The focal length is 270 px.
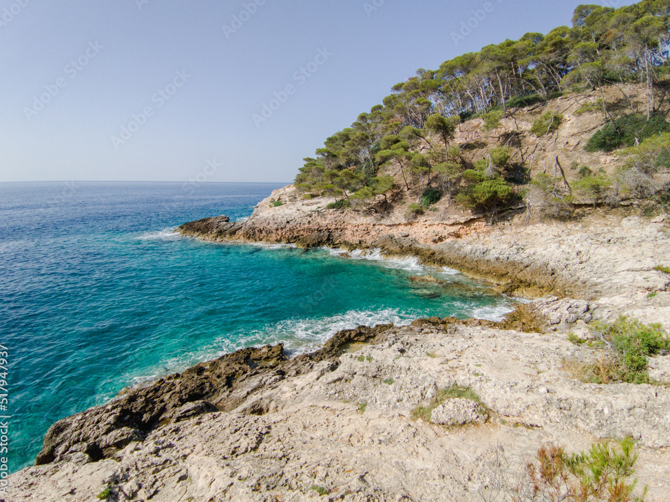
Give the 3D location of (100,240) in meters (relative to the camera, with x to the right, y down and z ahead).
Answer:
(-30.37, -1.40, 34.88)

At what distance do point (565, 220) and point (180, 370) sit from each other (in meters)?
29.2

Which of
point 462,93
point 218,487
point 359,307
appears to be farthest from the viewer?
point 462,93

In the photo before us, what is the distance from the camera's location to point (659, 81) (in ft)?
92.4

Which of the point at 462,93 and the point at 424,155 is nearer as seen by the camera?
the point at 424,155

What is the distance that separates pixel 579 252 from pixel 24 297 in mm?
39326

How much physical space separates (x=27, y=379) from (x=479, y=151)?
1697 inches

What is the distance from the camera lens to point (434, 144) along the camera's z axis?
125 feet

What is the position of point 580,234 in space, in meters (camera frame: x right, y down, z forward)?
(18.56, -1.29, 20.83)

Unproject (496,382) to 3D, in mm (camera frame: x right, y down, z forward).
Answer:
(5412, 4412, 9190)

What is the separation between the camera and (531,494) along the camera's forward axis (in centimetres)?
554

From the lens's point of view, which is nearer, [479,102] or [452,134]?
[452,134]

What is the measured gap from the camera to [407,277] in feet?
74.4

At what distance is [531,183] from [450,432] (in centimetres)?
2501

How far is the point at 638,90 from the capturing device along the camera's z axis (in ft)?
94.8

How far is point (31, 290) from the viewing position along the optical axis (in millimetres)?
20077

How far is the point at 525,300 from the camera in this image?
59.5ft

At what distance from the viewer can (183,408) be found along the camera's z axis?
32.7 ft

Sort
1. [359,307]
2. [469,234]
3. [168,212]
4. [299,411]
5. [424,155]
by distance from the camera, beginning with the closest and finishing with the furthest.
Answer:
[299,411] < [359,307] < [469,234] < [424,155] < [168,212]

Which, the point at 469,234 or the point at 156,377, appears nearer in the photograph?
the point at 156,377

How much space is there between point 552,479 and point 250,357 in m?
11.7

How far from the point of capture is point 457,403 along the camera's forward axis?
8483 mm

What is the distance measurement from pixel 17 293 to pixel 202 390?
19790 millimetres
